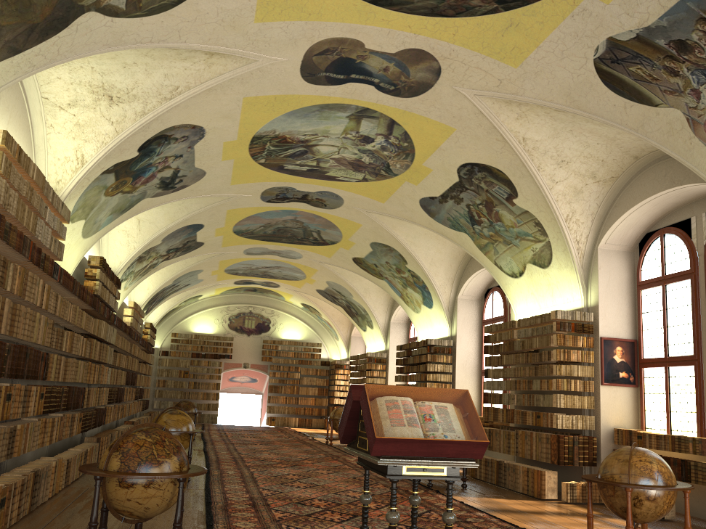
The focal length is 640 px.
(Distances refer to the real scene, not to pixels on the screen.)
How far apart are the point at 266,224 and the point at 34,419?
12.1 meters

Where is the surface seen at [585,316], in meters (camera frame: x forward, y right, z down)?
(13.46, 4.86, 1.10)

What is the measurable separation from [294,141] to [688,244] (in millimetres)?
8452

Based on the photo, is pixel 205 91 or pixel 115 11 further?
pixel 205 91

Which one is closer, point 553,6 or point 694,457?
point 553,6

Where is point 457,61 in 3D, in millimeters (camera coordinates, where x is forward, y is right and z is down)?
(10774, 1740, -3369)

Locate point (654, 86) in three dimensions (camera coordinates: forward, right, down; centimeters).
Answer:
(948, 441, -260)

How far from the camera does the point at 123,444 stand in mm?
6417

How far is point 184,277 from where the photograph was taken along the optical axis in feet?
92.1

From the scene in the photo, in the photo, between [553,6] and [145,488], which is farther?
[553,6]

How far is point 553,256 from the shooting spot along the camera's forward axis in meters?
14.5

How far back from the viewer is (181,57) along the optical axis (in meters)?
10.4

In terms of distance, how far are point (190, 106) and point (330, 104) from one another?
2731 millimetres

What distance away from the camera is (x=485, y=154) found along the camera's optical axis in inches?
527

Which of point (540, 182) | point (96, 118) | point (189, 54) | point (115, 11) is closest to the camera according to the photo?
point (115, 11)

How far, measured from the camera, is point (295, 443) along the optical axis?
23637mm

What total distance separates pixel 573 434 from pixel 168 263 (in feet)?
51.3

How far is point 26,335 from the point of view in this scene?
30.9ft

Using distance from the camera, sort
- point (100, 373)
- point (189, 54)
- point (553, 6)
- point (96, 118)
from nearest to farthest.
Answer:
point (553, 6) < point (189, 54) < point (96, 118) < point (100, 373)

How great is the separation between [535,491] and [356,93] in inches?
338

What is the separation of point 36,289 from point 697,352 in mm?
11436

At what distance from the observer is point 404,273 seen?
73.6 feet

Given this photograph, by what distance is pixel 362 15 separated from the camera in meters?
9.80
